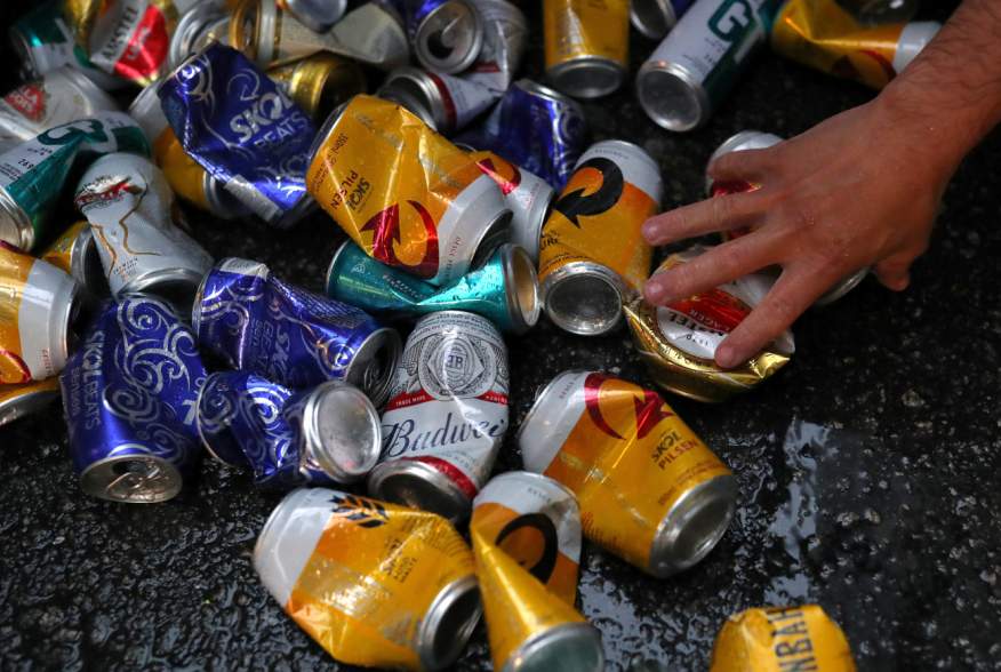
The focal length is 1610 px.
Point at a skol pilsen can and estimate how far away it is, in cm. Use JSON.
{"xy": [630, 470], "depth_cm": 77.9}
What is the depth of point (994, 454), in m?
0.85
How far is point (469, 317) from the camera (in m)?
0.85
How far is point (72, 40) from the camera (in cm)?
102.3
